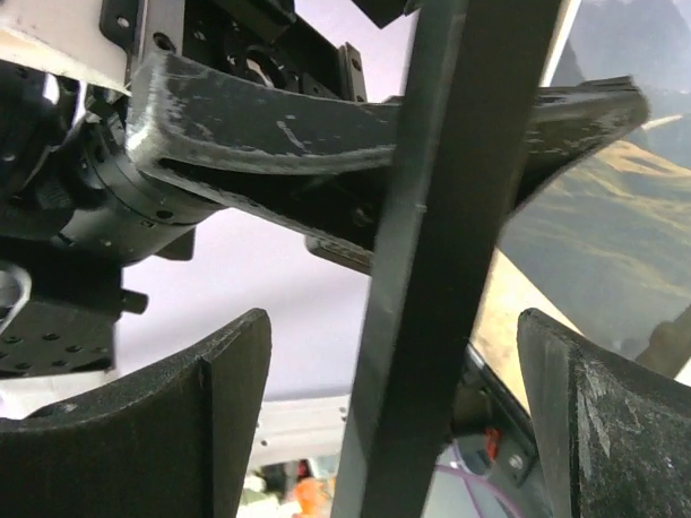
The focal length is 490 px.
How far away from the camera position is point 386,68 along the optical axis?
64.8 cm

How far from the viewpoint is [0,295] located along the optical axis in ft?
0.701

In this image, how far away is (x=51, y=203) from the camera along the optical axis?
0.196 meters

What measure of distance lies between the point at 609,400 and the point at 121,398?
81mm

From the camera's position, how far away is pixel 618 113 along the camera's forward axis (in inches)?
4.74

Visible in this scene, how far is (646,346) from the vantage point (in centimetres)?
39.6

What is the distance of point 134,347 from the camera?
0.751 meters

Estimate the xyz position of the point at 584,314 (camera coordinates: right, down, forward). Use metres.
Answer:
(0.236, 0.055, 0.462)

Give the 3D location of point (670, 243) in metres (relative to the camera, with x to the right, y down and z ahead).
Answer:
(0.266, -0.013, 0.374)

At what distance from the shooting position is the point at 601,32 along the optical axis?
17.11 inches

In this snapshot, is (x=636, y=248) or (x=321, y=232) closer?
(x=321, y=232)

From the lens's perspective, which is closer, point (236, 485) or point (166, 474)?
point (166, 474)

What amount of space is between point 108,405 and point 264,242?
26.24 inches

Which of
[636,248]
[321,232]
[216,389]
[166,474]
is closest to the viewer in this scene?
[166,474]

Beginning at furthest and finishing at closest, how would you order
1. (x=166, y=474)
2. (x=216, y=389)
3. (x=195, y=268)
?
(x=195, y=268) → (x=216, y=389) → (x=166, y=474)

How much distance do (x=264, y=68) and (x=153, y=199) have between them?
62mm

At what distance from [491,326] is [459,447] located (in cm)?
18.0

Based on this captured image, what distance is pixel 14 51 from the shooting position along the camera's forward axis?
0.116 metres

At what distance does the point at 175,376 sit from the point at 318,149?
0.175ft

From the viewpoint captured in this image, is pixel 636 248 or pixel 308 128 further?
pixel 636 248

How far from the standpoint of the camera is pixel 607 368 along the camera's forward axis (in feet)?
0.290

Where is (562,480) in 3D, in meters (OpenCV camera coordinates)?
(0.048, 0.049, 0.102)

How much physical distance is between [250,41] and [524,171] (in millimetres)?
101
